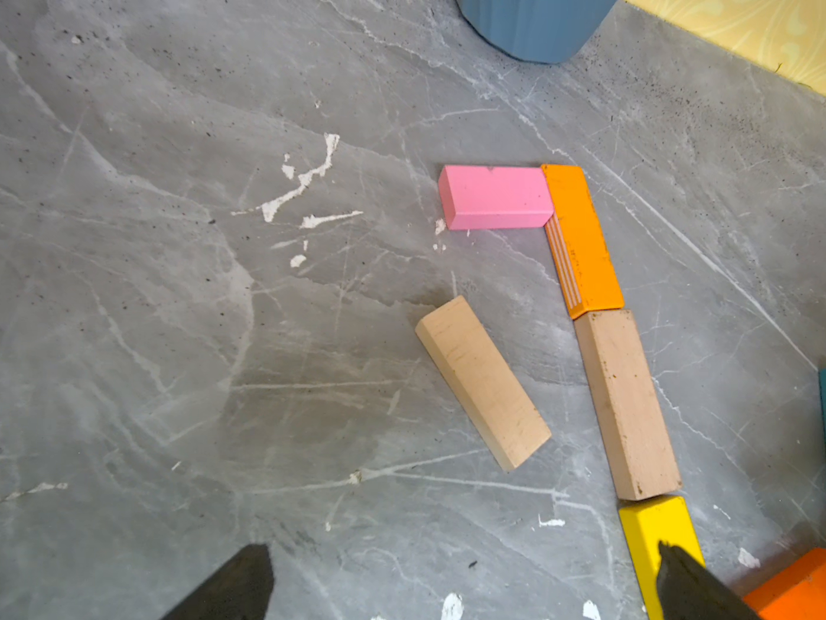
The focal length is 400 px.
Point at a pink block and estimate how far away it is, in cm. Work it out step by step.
Position in the image: (490, 198)
Endpoints: (495, 166), (497, 228)
Span in pixels = √((497 - 495)² + (228 - 166)²) = 62 px
True span ≈ 3.2 cm
Depth = focal length × true span / span in pixels = 400 × 3.2 / 62 = 20.6 cm
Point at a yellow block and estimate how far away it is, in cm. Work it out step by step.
Position in the image: (589, 282)
Endpoints: (555, 164), (597, 310)
Span in pixels = √((597 - 555)² + (310 - 164)²) = 152 px
True span ≈ 8.5 cm
Depth = focal length × true span / span in pixels = 400 × 8.5 / 152 = 22.4 cm
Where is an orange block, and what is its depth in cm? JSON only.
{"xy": [809, 601], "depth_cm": 19.8}
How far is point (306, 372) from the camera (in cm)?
17.0
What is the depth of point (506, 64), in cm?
26.7
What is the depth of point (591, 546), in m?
0.187
